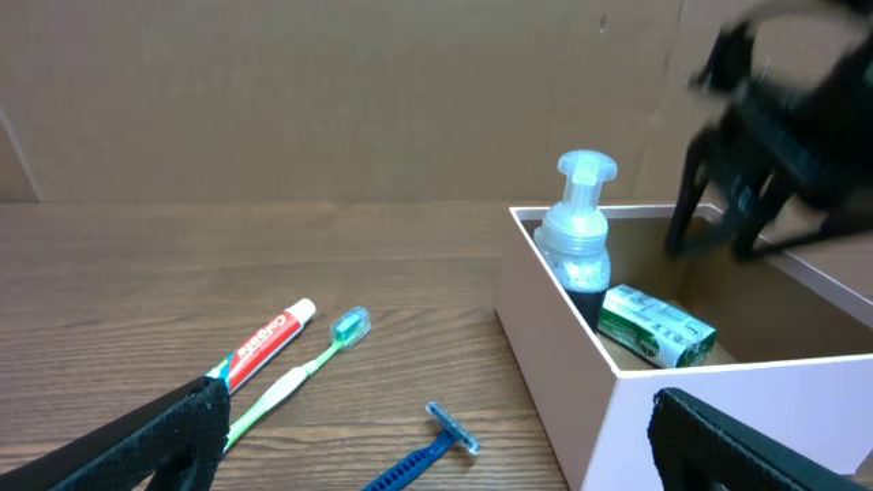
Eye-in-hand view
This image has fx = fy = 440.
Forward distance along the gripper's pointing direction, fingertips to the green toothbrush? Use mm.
216 mm or so.
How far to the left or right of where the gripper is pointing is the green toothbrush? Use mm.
Roughly 70 mm to the left.
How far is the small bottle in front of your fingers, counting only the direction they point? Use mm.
183 mm along the approach axis.
